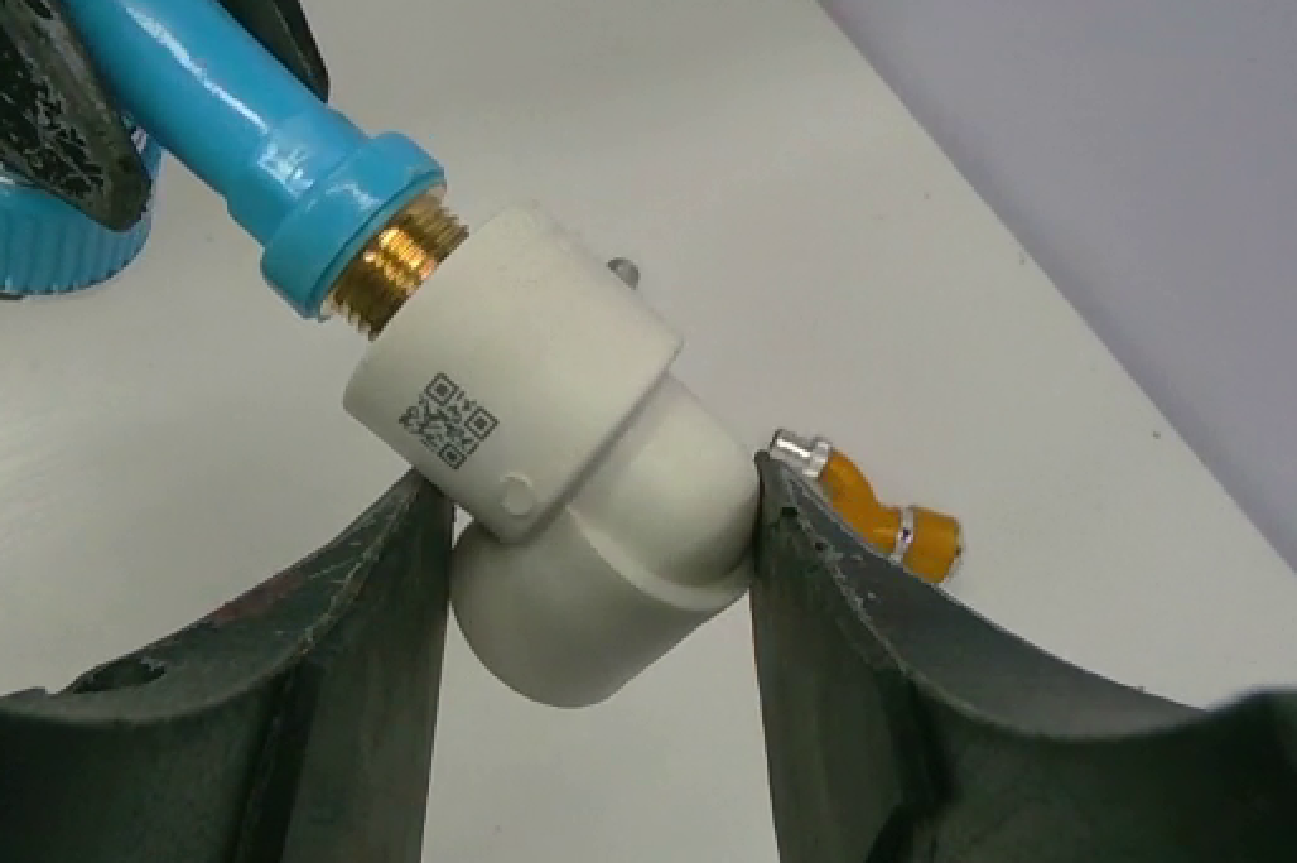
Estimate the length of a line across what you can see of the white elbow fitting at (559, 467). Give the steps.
True size ~ 5.8 cm
Edges: (437, 269), (670, 647)
Apparent size = sqrt((670 - 437)**2 + (647 - 269)**2) = 444 px
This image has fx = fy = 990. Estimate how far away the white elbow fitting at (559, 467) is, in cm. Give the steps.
Distance = focal length * true size / apparent size = 990 * 5.8 / 444 = 12.9 cm
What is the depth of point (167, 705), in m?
0.06
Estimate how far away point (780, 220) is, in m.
0.62
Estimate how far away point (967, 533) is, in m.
0.55
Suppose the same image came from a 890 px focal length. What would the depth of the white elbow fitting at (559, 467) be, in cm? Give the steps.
Distance = focal length * true size / apparent size = 890 * 5.8 / 444 = 11.6 cm
